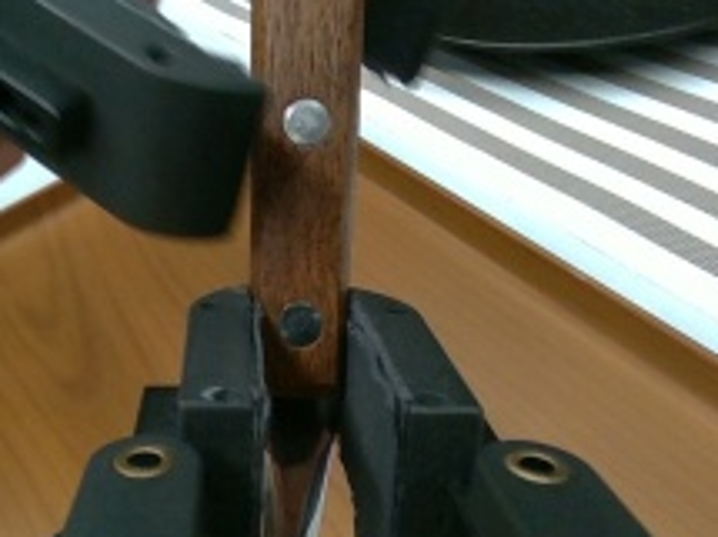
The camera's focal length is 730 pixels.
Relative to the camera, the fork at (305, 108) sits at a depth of 8.3 centimeters.
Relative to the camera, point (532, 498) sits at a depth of 6.6 centimeters.
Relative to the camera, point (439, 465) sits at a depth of 7.5 centimeters.
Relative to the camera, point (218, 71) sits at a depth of 7.8 centimeters.
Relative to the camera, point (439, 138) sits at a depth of 31.7 centimeters.
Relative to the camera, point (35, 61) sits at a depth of 7.9 centimeters.
